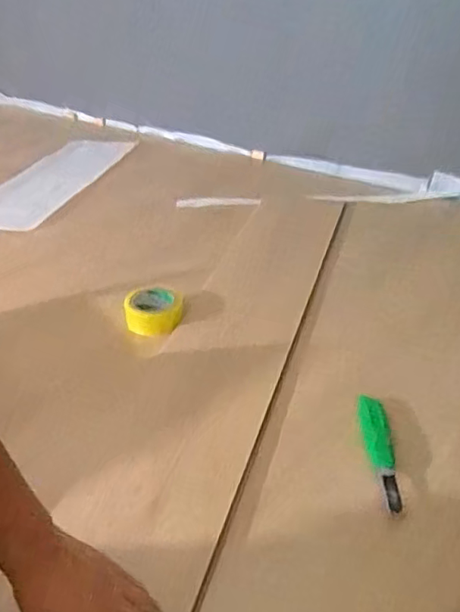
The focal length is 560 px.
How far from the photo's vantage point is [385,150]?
1739 millimetres

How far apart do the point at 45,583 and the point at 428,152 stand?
1562mm

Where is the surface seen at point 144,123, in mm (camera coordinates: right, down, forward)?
(-311, -653, 1979)

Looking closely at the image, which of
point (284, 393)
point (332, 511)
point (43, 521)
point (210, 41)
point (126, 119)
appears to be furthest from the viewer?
point (126, 119)

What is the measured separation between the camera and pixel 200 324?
1.011 m

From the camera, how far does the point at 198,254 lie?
1.664 m

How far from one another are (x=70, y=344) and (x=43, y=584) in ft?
1.867

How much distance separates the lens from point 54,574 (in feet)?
1.521

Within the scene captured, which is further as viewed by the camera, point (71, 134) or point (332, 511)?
point (71, 134)

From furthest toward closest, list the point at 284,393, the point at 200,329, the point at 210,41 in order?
1. the point at 210,41
2. the point at 200,329
3. the point at 284,393

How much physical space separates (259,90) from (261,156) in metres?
0.190

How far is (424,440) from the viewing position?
2.530 ft

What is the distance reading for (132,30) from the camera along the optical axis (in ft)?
5.015

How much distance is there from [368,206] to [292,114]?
0.474 m

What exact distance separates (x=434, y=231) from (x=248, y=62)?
656 mm

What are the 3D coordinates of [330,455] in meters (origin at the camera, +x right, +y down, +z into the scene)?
(0.129, 0.199, 0.767)

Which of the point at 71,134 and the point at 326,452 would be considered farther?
the point at 71,134

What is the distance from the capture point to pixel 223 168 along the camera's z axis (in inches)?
71.33

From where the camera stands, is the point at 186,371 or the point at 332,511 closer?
the point at 332,511

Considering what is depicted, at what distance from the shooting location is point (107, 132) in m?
2.125

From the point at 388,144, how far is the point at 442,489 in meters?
1.230

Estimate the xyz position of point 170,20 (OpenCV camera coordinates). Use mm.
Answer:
(-154, -724, 1415)

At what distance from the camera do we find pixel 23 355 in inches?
37.37
